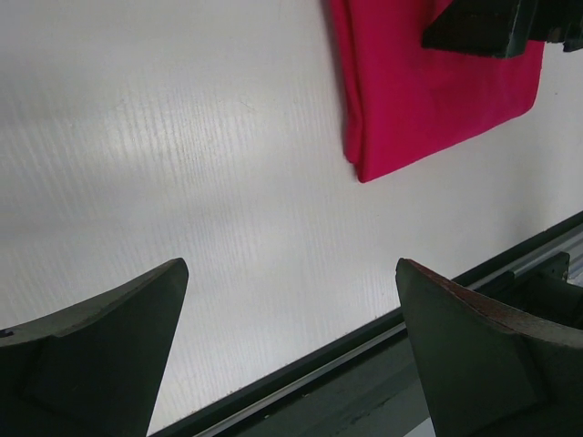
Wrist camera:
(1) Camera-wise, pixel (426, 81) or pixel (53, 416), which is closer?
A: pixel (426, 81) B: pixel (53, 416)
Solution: B
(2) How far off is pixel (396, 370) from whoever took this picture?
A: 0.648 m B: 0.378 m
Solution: B
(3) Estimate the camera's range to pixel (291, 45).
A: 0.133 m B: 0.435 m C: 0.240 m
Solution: C
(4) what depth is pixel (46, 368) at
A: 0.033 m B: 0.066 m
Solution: B
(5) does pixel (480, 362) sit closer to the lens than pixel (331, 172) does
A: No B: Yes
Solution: B
